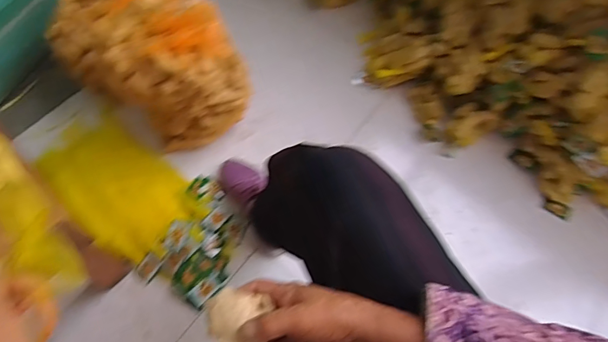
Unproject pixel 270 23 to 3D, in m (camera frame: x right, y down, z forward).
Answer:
(-0.110, -0.470, 1.256)

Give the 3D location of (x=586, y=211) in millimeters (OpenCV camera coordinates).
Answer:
(660, 91, 1032)

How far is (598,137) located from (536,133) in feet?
0.413

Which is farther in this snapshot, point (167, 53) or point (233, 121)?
point (233, 121)

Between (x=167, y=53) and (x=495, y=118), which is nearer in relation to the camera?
(x=167, y=53)

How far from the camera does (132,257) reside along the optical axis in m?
0.832

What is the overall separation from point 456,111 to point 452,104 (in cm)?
2.0

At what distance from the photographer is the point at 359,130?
1.102 metres

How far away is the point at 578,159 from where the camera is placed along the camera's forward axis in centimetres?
95.4

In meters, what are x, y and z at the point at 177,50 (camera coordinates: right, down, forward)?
(-0.229, -0.217, 0.698)

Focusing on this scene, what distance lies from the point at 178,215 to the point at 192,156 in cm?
18.2

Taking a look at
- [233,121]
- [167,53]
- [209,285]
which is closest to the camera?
[167,53]

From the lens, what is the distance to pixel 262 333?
0.374 metres

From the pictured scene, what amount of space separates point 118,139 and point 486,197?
901mm

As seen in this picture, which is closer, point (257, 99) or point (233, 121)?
point (233, 121)

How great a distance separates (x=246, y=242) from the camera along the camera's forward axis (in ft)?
2.884

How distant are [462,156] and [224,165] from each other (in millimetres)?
591

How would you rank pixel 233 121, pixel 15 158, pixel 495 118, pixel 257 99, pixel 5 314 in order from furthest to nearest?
pixel 257 99 → pixel 495 118 → pixel 233 121 → pixel 15 158 → pixel 5 314

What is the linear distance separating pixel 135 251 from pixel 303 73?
2.205 feet

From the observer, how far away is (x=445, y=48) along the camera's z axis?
1.027 m

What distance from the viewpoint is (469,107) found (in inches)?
41.39

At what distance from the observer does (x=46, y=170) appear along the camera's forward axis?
2.732ft

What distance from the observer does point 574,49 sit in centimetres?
90.5
